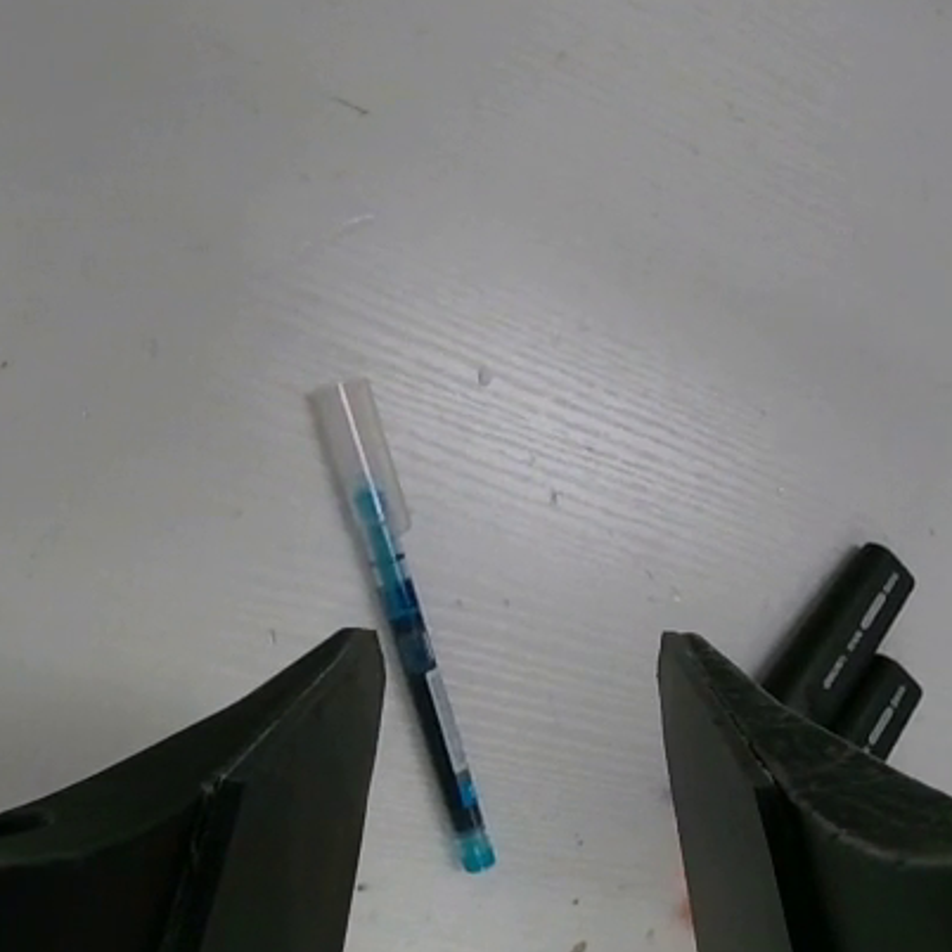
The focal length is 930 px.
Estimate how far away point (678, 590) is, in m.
0.29
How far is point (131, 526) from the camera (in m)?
0.23
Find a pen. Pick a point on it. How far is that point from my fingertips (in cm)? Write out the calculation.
Where the fingertips would meet: at (517, 650), depth ≈ 14.9 cm
Pen: at (344, 406), depth ≈ 25.5 cm
Ahead = object depth - fingertip depth = 25.5 - 14.9 = 10.6 cm
Right of the fingertips ≈ -5.2 cm
Down from the fingertips ≈ -5.5 cm
Total distance = sqrt(ahead^2 + right^2 + down^2) = sqrt(10.6^2 + (-5.2)^2 + (-5.5)^2) = 13.0 cm
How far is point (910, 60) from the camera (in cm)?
33.0
